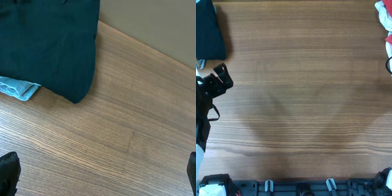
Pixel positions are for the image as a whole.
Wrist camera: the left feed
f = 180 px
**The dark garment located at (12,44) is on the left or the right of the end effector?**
left

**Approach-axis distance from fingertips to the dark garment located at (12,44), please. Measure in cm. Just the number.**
21.2

